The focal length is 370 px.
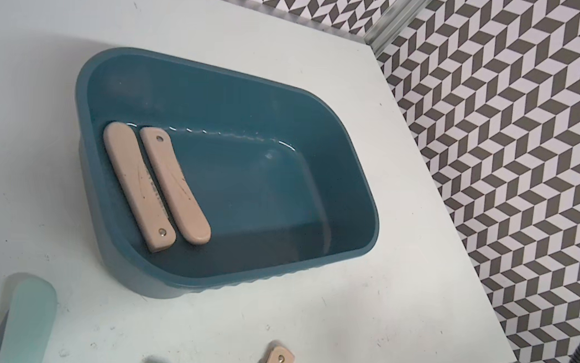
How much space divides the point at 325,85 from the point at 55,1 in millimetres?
328

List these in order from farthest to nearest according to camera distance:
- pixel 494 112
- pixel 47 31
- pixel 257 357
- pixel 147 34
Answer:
1. pixel 494 112
2. pixel 147 34
3. pixel 47 31
4. pixel 257 357

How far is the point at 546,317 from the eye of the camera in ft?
1.931

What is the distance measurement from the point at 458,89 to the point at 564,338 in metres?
0.436

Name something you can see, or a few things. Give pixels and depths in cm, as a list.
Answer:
- blue storage box (228,173): 36.8 cm

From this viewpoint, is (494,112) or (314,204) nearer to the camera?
(314,204)

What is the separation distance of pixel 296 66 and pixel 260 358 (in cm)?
36.9

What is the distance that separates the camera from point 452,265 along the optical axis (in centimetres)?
55.5

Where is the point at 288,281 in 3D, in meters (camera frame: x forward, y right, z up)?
(0.351, 0.000, -0.093)

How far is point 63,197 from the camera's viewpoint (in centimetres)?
26.6

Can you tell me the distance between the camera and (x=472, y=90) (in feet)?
2.137

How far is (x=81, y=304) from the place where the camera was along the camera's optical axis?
0.239 metres

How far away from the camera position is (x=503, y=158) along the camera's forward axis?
624 mm

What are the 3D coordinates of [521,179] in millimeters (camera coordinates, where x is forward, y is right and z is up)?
(606, 389, 2)

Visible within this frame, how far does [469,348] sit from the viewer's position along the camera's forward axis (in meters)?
0.483

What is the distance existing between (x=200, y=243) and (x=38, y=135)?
136 mm

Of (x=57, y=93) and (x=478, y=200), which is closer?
(x=57, y=93)

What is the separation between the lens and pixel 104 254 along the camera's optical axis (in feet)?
0.814
